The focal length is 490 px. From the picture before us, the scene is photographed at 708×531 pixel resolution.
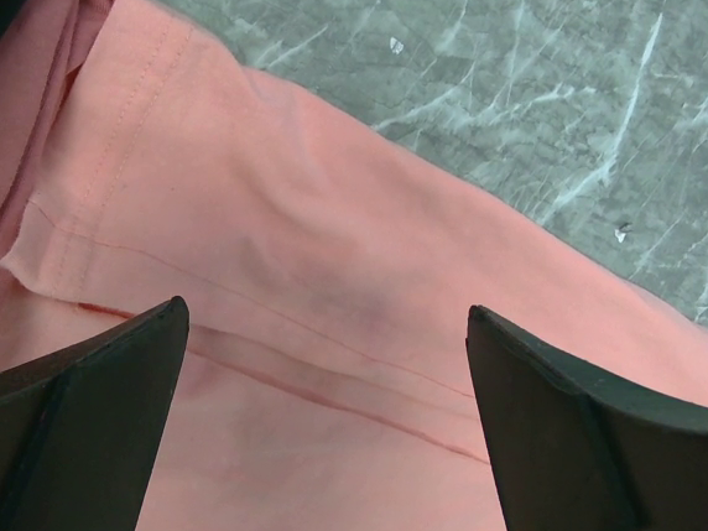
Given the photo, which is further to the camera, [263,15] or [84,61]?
[263,15]

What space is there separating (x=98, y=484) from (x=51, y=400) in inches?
1.05

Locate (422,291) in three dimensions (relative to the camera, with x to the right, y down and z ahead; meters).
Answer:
(0.034, 0.013, 0.243)

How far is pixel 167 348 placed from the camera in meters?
0.133

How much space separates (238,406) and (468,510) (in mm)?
150

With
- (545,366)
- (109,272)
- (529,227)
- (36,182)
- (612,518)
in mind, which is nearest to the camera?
(612,518)

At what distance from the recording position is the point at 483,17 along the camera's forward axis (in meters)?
0.234

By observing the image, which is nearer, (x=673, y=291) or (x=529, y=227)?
(x=529, y=227)

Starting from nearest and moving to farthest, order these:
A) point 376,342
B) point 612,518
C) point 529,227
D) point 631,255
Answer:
1. point 612,518
2. point 376,342
3. point 529,227
4. point 631,255

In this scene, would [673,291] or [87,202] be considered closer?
[87,202]

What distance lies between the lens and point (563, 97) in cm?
25.9

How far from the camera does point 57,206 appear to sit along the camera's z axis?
0.156m

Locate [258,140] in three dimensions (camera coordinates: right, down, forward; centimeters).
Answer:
(-3.7, -4.9, 18.8)

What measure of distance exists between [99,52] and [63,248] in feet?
0.208

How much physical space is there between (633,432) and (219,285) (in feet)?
0.558

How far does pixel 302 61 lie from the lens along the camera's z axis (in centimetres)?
20.5

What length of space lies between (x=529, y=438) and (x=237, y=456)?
0.158 m

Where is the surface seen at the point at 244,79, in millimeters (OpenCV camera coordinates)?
(-40, -67, 174)

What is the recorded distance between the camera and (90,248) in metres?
0.160

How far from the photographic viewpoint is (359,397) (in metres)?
0.238

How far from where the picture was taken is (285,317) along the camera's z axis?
218mm

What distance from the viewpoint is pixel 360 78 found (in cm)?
21.5

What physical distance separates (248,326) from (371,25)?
14.4cm
